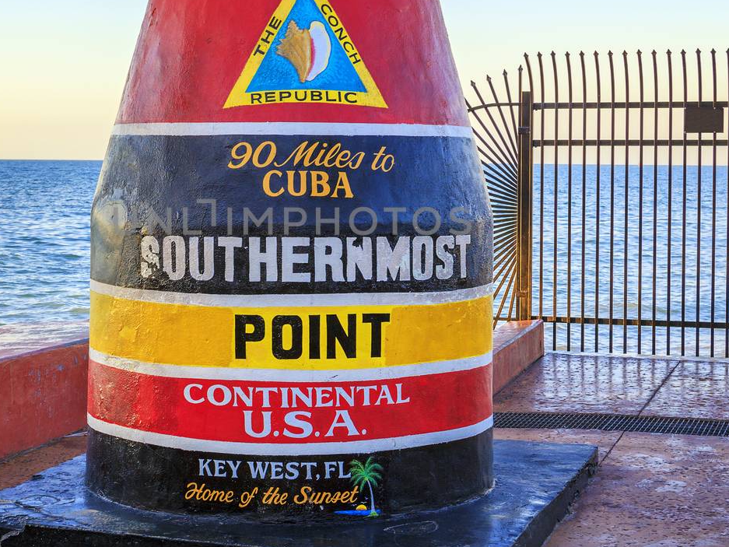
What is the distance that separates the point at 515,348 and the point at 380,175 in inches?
204

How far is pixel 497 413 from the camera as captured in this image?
27.3 feet

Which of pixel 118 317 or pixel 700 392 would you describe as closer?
pixel 118 317

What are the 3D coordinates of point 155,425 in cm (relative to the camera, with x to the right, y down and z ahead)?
(-85, 62, 488)

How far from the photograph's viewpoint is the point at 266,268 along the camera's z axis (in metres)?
4.69

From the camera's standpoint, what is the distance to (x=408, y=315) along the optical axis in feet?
16.0

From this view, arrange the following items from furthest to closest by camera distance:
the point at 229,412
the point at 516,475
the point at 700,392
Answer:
1. the point at 700,392
2. the point at 516,475
3. the point at 229,412

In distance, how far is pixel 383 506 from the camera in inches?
192

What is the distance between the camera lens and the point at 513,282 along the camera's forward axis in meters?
11.4

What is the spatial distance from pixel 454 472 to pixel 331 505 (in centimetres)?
58

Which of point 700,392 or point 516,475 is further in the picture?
point 700,392

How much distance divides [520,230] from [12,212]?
6020 cm

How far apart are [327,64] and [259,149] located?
1.47ft

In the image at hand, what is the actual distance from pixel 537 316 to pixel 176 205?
7.40 metres

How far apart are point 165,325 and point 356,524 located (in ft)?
3.58

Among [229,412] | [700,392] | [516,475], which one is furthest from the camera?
[700,392]

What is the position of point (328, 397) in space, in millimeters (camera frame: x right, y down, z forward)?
(-141, 484, 4739)

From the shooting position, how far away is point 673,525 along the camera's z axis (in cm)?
543

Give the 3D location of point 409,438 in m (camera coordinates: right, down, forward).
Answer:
(0.18, 0.67, 4.92)

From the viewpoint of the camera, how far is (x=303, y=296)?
470 centimetres

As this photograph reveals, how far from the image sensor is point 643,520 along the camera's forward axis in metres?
5.52

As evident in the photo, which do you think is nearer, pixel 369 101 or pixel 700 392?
pixel 369 101

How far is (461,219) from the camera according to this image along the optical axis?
5.08m
